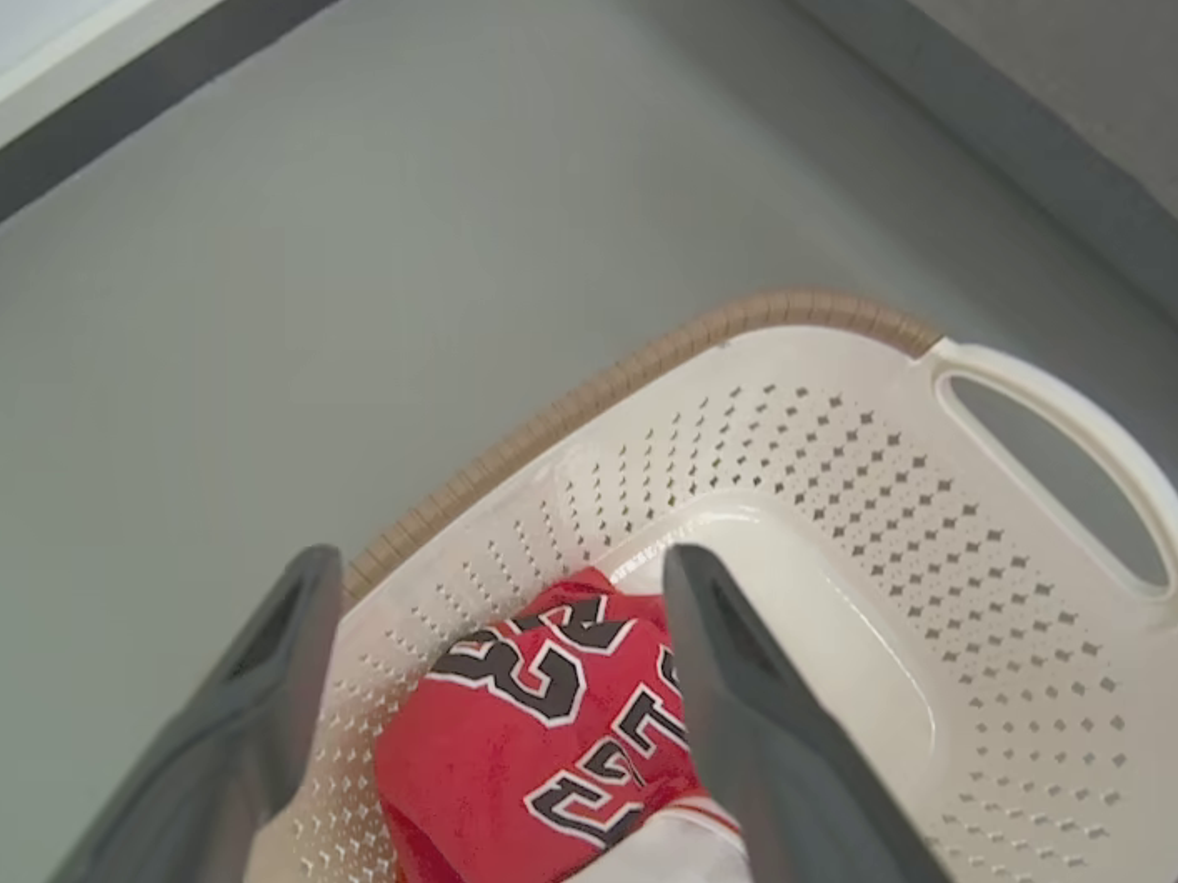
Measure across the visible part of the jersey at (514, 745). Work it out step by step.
Actual size: about 10.1 cm
Endpoints: (445, 654), (598, 854)
Apparent size = sqrt((598 - 445)^2 + (854 - 654)^2) = 252 px
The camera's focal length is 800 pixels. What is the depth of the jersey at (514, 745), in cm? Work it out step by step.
Depth = focal length * actual size / apparent size = 800 * 10.1 / 252 = 32.1 cm
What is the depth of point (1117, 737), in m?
0.28
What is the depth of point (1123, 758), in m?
0.27
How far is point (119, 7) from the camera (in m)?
0.40
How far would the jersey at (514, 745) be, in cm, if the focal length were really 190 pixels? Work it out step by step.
Depth = focal length * actual size / apparent size = 190 * 10.1 / 252 = 7.6 cm
